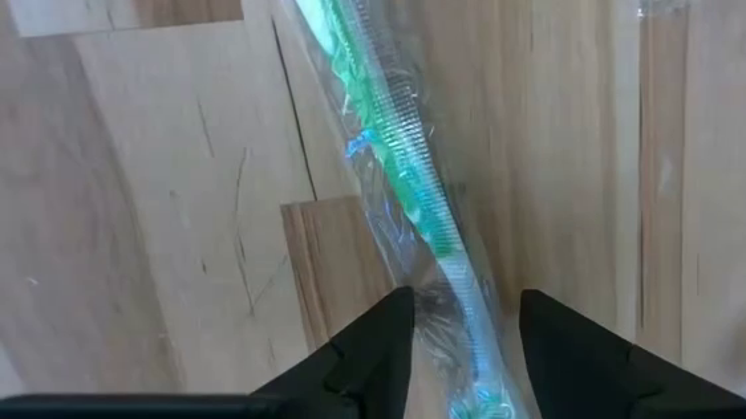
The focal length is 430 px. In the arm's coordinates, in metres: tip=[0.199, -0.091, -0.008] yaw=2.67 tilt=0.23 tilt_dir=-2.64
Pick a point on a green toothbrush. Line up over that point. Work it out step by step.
Green toothbrush: pixel (397, 157)
Where the gripper would land: (467, 315)
Error right in the picture ≈ -0.018 m
Error up in the picture ≈ 0.040 m
Picture right, in the arm's axes = (cos(yaw), sin(yaw)) = (cos(2.67), sin(2.67)) = (-0.891, 0.454)
Picture up, in the arm's axes = (-sin(yaw), cos(yaw)) = (-0.454, -0.891)
Move = error right × picture right + error up × picture up = -0.018 × (-0.891, 0.454) + 0.040 × (-0.454, -0.891) = (-0.002, -0.044) m
New position = tip + move = (0.199, -0.091) + (-0.002, -0.044) = (0.197, -0.135) m
Distance to move = √((-0.002)² + (-0.044)²) = 0.044 m
Lined up before moving (within 0.02 m)? 0.044 ≥ 0.02, so no
